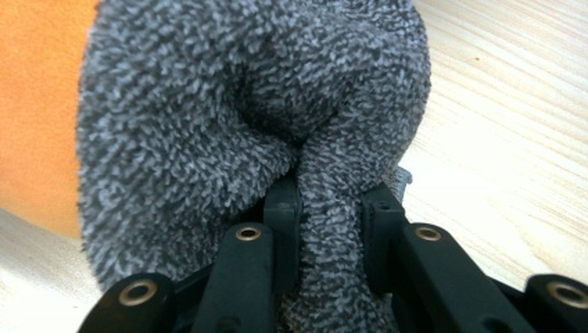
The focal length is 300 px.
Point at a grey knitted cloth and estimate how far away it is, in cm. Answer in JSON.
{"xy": [239, 90], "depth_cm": 7.5}
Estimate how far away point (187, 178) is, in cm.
7.5
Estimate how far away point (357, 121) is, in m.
0.081
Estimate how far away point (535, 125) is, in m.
0.183
